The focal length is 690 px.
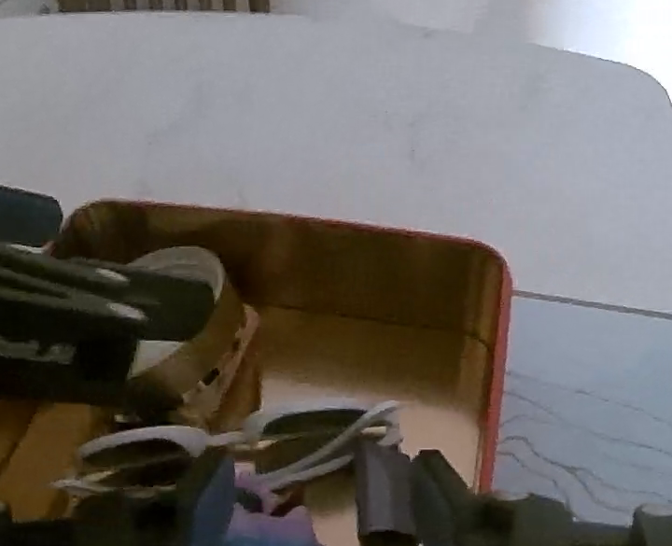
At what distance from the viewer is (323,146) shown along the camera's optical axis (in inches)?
16.38

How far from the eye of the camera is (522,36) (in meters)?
1.15

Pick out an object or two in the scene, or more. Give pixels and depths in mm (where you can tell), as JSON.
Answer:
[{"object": "small dark purple block", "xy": [386, 497], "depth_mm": 220}, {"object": "blue patterned mat", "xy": [620, 413], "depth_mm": 267}, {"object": "tin", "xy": [491, 375]}]

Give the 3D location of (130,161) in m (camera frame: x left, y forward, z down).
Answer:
(0.128, 0.418, -0.070)

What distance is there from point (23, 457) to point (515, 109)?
14.03 inches

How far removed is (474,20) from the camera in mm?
1155

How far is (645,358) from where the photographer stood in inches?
11.29

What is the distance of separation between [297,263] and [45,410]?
0.12 m

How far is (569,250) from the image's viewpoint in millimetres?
341

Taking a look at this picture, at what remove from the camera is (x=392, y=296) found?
0.938ft

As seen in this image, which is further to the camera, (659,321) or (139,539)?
(659,321)

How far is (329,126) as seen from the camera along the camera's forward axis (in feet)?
1.42

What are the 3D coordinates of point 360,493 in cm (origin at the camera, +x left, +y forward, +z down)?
(-0.8, 22.4, 7.3)

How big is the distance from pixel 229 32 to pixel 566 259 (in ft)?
1.14

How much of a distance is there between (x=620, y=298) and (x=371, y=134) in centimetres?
18.5

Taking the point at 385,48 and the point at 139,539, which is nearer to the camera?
the point at 139,539

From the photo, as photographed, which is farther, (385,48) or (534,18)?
(534,18)

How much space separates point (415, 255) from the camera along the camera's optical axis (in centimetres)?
26.7
